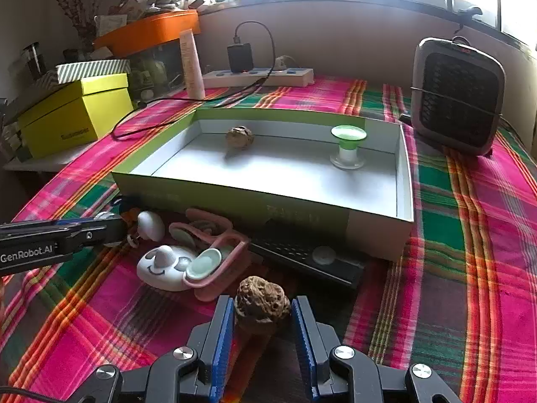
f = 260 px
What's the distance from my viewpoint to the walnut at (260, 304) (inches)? 4.6 in from the camera.
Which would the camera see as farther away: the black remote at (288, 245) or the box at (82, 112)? That would be the box.
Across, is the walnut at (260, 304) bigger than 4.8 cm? no
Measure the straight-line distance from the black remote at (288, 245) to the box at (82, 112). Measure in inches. It's about 18.4 in.
